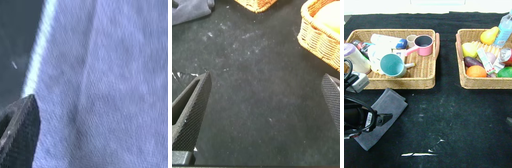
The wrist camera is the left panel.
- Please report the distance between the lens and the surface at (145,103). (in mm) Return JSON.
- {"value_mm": 144}
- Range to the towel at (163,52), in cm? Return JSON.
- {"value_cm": 14.1}
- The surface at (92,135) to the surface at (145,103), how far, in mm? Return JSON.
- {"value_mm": 28}
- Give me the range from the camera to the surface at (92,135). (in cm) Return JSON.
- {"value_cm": 14.8}
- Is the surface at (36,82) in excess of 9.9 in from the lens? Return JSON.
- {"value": false}
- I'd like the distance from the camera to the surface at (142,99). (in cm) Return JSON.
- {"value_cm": 14.4}
